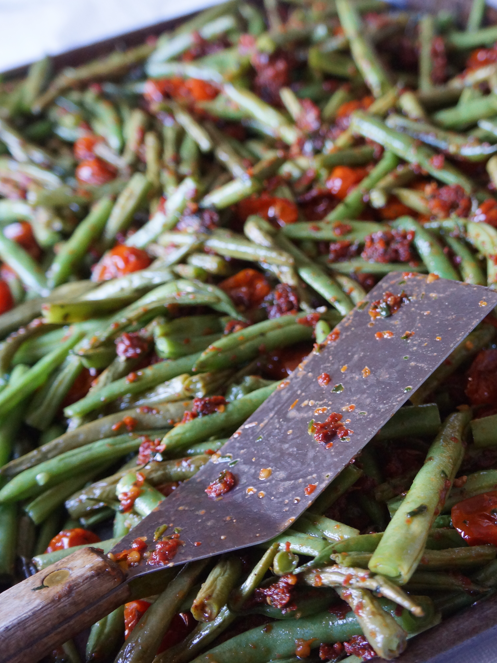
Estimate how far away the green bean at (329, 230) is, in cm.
36.7
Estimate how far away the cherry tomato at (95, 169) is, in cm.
44.4
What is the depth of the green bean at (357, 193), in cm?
39.7
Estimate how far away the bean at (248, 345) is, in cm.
33.2
